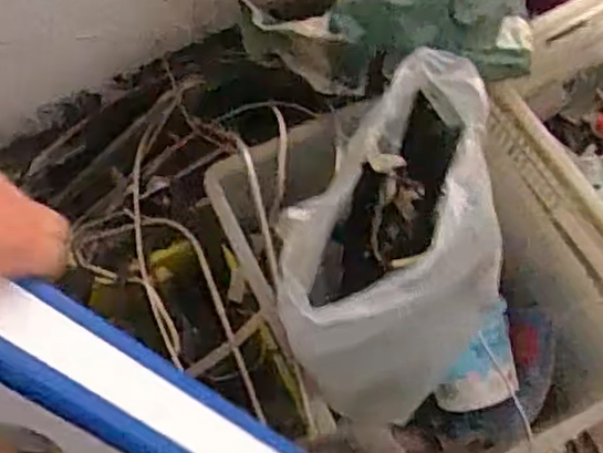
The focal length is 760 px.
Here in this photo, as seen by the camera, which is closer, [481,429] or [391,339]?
[391,339]

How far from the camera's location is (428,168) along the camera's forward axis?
32.00 inches

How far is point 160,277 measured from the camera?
0.98 meters

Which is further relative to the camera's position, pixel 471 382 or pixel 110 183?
pixel 110 183

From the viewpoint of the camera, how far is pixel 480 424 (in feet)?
3.50

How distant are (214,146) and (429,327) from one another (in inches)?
17.94

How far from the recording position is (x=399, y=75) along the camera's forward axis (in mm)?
718

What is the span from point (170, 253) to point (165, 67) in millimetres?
333

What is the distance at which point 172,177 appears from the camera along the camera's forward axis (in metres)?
1.09

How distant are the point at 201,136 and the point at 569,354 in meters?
0.58

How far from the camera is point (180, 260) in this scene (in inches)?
38.58

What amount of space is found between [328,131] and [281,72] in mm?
116

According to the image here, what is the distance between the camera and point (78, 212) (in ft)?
3.56

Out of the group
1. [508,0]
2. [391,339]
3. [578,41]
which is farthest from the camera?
[578,41]

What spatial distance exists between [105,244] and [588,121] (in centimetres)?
73.3

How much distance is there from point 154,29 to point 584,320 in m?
0.74

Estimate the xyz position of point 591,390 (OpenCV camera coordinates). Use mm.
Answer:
(370, 209, 966)

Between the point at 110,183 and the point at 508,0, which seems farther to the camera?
the point at 110,183

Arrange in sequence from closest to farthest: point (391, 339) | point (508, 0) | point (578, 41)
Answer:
point (391, 339)
point (508, 0)
point (578, 41)

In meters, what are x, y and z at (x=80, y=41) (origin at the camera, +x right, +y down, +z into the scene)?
(-0.316, -0.264, 1.081)

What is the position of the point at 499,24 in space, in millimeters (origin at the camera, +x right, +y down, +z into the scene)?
(241, -245, 914)

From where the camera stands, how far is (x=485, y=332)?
931mm

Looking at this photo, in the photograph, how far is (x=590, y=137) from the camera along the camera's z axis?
1.14 meters
